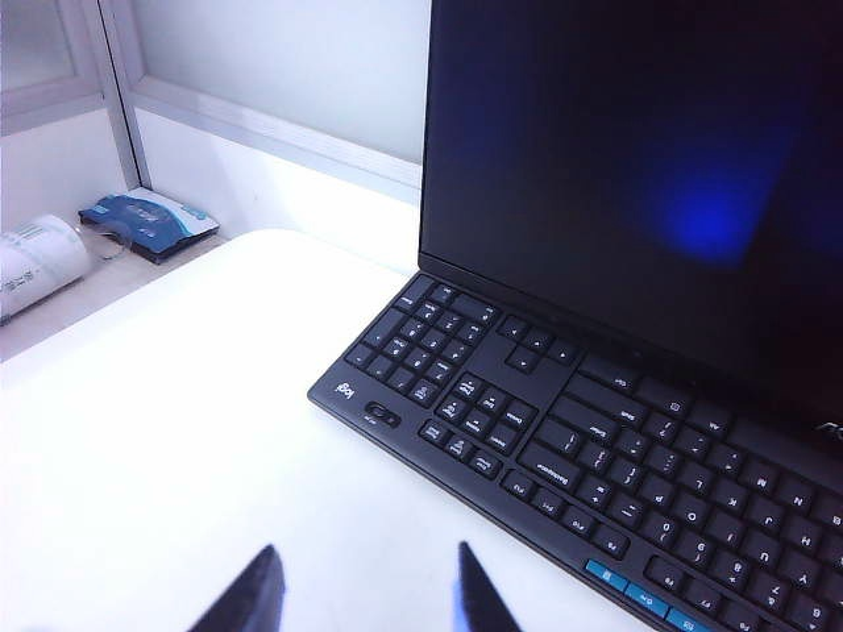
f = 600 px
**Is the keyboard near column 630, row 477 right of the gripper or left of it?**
right

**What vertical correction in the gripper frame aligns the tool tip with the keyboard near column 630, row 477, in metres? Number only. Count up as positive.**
-0.186

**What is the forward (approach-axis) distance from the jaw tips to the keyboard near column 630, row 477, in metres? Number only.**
0.193

